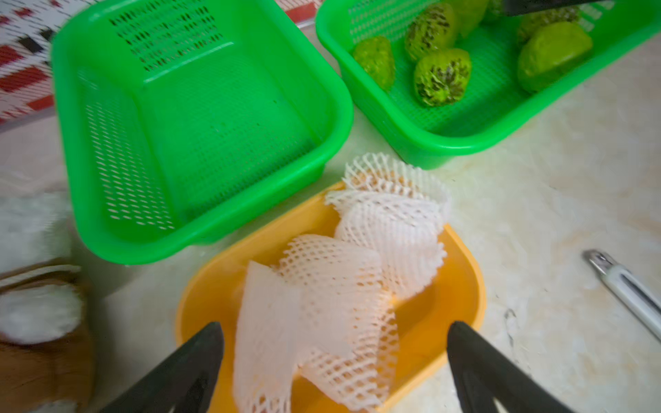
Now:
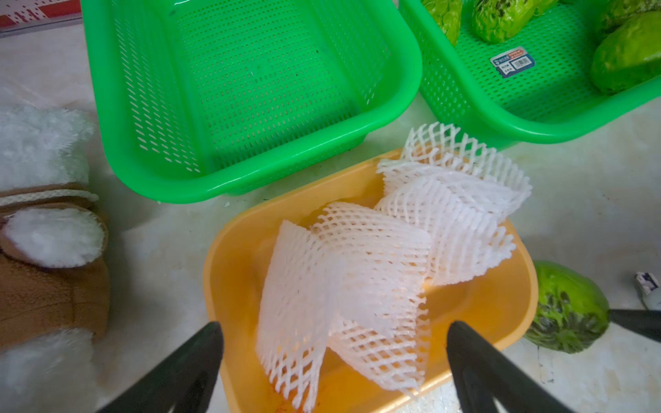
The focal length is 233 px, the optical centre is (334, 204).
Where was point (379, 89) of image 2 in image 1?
[326, 128]
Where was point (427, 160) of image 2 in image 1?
[365, 187]
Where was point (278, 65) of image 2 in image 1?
[241, 119]
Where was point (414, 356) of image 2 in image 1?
[375, 372]
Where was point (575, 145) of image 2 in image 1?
[516, 145]
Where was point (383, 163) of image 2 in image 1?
[329, 195]
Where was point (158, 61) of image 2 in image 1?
[130, 135]
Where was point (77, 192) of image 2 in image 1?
[59, 267]
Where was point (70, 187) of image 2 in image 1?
[51, 263]
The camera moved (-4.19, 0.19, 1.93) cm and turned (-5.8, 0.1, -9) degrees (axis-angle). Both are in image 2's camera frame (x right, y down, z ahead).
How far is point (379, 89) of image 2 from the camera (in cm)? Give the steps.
Same point in image 1: (326, 128)
Lens distortion: small, but non-square pixels can throw off triangulation
Depth by eye ≈ 24.7 cm
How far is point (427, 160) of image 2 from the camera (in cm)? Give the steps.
Same point in image 1: (365, 187)
Lens distortion: small
Without the rotation = (365, 187) rotated by (5.8, -0.1, 9) degrees = (369, 168)
Parallax in x = 369 − 427 = -58 px
Pixels from centre = 369 − 334 = 35 px
Depth = (focal length × move right − pixels from centre × move ahead) / parallax = (233 × (-4.19) − 35 × 1.93) / (-58) = (-976.27 − 67.55) / (-58) = -1043.82 / (-58) = 18.0 cm
